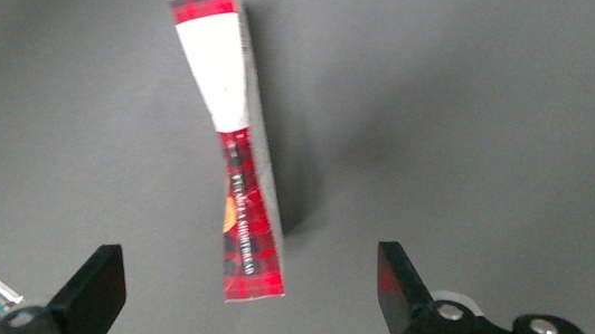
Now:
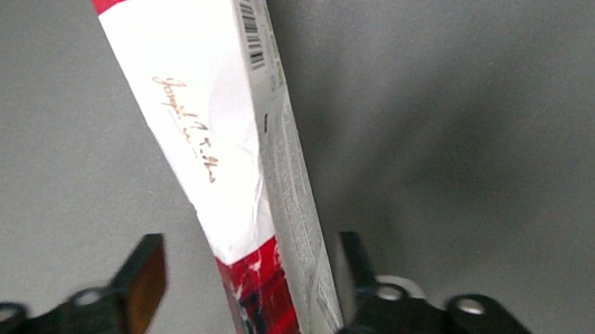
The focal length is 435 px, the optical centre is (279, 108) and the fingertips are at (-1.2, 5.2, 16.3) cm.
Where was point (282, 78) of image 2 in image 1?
[254, 64]
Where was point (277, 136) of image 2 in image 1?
[251, 92]
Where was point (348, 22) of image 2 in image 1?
[292, 37]
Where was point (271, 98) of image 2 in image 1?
[249, 72]
